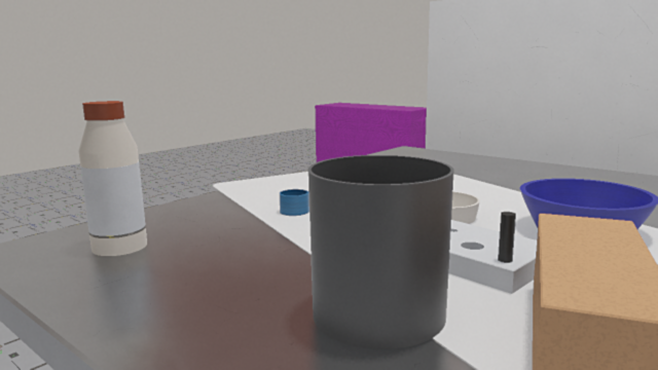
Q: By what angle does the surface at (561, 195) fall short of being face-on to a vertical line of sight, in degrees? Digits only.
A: 64
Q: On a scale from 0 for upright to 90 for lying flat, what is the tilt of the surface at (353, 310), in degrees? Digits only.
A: 1
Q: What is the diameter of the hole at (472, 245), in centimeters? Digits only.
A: 1.7
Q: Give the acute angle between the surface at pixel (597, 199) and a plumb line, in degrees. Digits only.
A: 27
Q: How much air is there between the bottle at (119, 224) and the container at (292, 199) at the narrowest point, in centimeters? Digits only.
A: 13.2
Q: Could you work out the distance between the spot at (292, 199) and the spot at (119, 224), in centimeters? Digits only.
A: 16.3
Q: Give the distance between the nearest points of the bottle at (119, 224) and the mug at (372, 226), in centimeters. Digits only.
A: 18.1
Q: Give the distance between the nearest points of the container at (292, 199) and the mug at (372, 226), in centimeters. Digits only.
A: 14.7
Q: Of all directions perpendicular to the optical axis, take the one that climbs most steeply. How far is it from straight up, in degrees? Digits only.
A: 14
